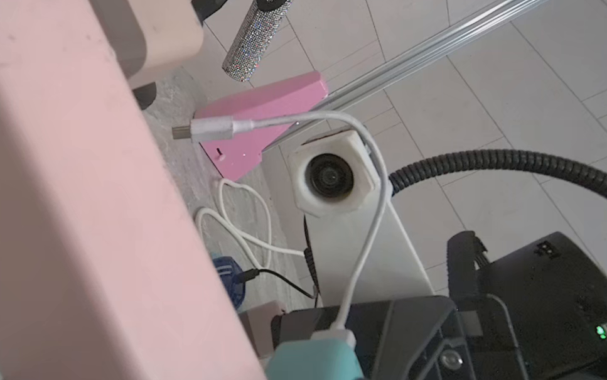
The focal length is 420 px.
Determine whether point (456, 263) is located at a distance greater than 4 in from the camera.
yes
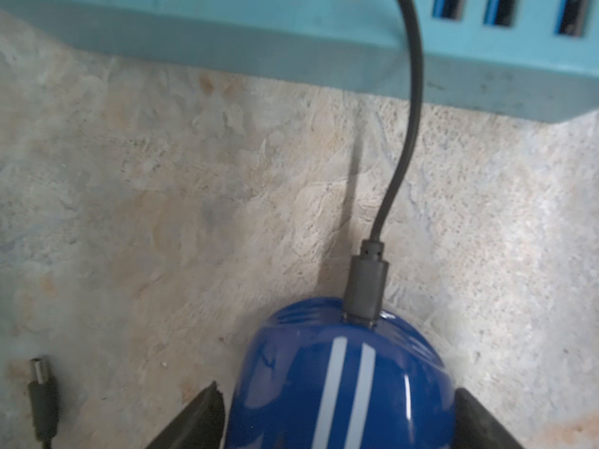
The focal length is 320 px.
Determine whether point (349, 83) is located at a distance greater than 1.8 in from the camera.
yes
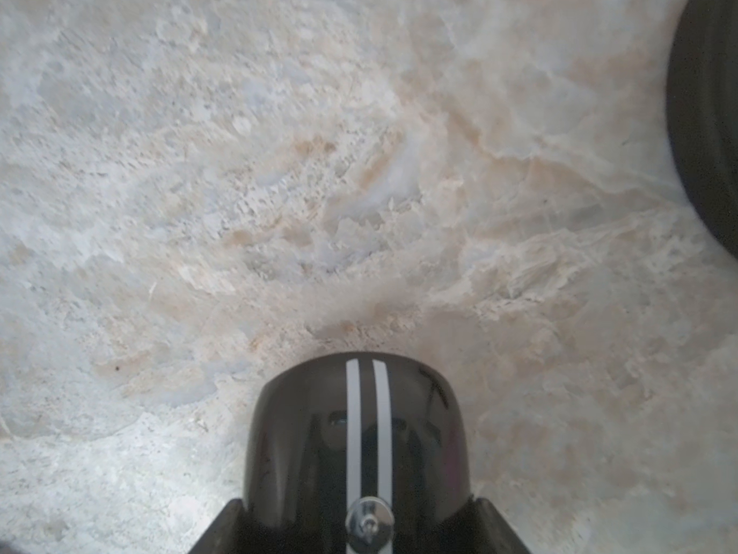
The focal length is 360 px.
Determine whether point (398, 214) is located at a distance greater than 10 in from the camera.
no
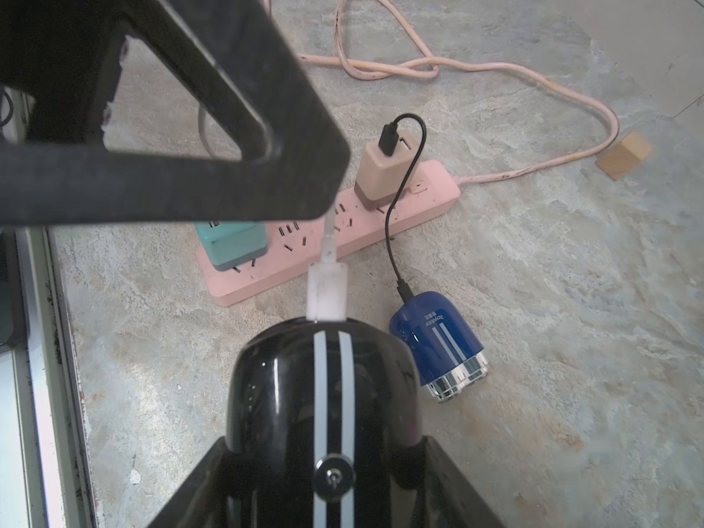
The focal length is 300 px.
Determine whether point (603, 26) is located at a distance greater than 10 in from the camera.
yes
